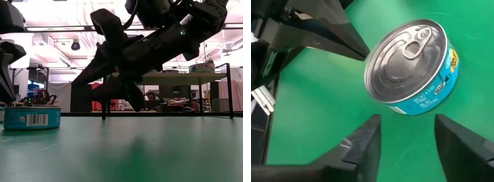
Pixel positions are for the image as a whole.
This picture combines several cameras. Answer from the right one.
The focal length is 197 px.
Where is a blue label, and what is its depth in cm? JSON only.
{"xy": [433, 96], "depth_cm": 15.5}
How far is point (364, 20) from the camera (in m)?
0.321
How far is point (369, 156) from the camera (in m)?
0.072
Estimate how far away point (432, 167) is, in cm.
14.9
